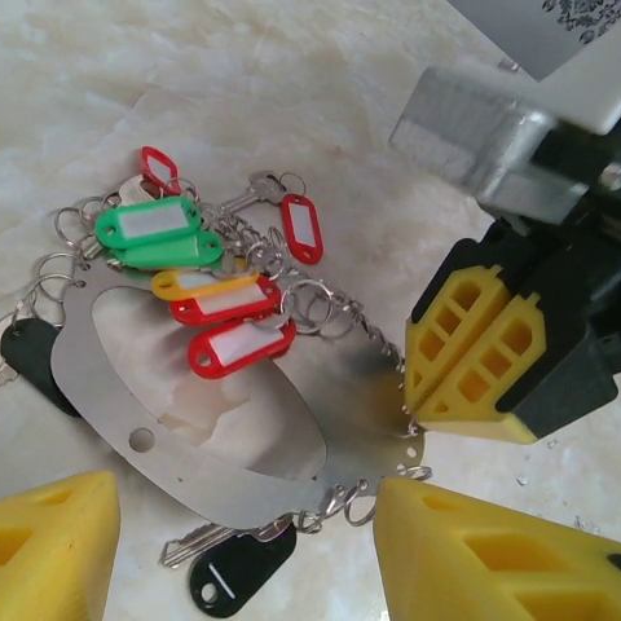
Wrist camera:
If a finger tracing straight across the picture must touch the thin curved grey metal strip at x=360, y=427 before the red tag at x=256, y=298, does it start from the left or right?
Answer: Right.
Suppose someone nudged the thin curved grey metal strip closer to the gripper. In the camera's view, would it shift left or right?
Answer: Left.
